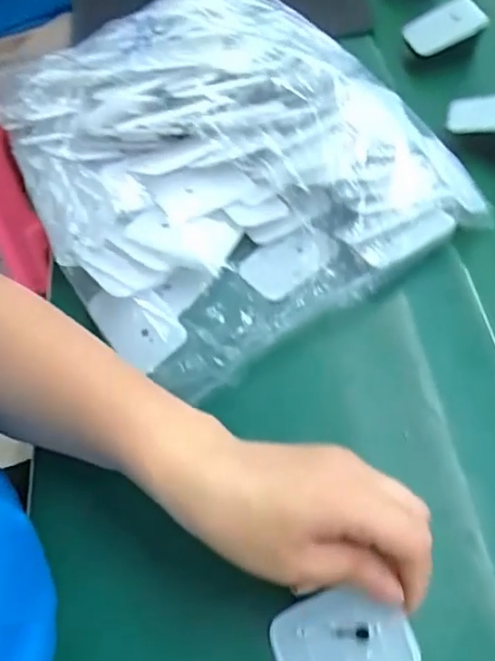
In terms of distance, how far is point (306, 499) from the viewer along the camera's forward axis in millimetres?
263

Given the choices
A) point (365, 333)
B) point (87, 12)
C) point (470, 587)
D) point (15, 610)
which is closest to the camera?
point (15, 610)

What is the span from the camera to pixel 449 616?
12.05 inches

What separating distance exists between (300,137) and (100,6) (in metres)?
0.504

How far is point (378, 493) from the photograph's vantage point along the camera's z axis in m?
0.278

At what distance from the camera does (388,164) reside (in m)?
0.402

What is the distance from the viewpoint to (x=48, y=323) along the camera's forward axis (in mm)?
341

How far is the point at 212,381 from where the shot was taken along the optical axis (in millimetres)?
362

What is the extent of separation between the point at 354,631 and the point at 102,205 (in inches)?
12.06

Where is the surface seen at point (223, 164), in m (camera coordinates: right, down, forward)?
(-0.017, -0.122, 0.421)

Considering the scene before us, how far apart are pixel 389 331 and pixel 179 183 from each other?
182 mm

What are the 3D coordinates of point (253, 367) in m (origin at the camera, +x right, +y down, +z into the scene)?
(0.004, 0.022, 0.369)

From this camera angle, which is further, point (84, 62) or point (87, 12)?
point (87, 12)

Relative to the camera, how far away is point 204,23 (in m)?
0.435

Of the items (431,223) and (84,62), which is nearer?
(431,223)

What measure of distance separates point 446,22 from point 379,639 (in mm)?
498

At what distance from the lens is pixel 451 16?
512 millimetres

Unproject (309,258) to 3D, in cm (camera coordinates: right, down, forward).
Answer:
(4.5, -5.2, 41.7)

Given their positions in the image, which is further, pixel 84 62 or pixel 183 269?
pixel 84 62

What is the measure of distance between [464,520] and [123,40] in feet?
1.375

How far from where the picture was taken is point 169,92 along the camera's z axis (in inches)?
16.72

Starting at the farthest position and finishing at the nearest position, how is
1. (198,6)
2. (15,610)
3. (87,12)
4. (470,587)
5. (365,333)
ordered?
(87,12) → (198,6) → (365,333) → (470,587) → (15,610)

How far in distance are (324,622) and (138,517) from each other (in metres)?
0.121
